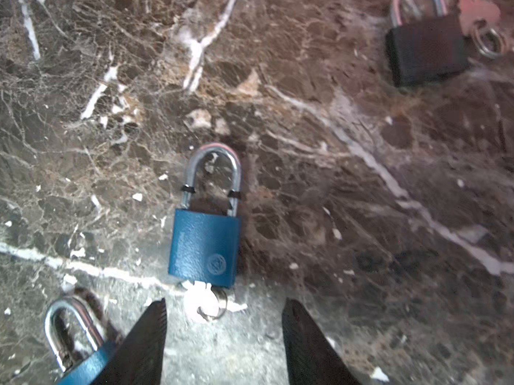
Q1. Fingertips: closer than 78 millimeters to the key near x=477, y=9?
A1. nope

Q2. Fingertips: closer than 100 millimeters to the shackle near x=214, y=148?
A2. yep

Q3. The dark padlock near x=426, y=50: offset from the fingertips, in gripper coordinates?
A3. right: 105 millimeters; up: 84 millimeters; forward: 74 millimeters

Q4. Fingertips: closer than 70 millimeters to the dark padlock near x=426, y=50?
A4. nope

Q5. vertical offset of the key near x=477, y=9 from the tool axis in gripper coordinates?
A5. up: 102 millimeters

